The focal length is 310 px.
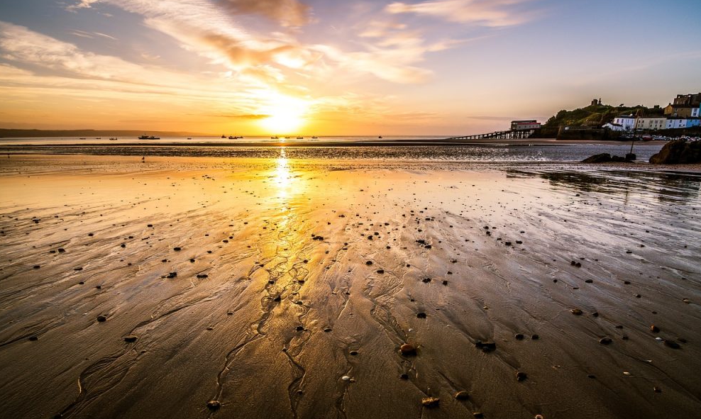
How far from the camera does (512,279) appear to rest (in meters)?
6.72

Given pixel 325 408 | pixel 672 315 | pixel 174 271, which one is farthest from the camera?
pixel 174 271

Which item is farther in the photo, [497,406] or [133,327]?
[133,327]

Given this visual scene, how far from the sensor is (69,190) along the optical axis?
1709 cm

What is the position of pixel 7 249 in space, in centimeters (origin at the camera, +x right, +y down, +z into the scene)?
(-939, 111, 827)

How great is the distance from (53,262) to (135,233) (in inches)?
92.1

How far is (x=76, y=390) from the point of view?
12.2 feet

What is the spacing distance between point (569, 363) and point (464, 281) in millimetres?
2549

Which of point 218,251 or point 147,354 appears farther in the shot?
point 218,251

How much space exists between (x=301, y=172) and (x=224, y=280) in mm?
21373

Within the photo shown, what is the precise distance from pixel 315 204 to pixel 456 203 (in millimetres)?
6536

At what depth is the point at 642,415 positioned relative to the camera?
339 cm

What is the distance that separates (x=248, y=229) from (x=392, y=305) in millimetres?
6283

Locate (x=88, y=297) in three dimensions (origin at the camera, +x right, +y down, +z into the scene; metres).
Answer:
(-5.12, 1.72, 5.91)

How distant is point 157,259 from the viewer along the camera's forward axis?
7700mm

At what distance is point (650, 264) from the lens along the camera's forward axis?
24.5ft

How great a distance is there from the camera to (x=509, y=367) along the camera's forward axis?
4.15m

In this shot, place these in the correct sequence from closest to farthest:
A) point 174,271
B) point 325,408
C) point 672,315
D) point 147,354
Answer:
point 325,408, point 147,354, point 672,315, point 174,271

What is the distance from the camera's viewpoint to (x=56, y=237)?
9.27 metres

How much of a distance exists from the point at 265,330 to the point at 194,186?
16.6m

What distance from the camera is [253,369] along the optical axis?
4111mm

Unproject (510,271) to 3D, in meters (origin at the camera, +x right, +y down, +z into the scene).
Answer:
(3.70, 1.44, 7.10)

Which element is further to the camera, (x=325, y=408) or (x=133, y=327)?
(x=133, y=327)
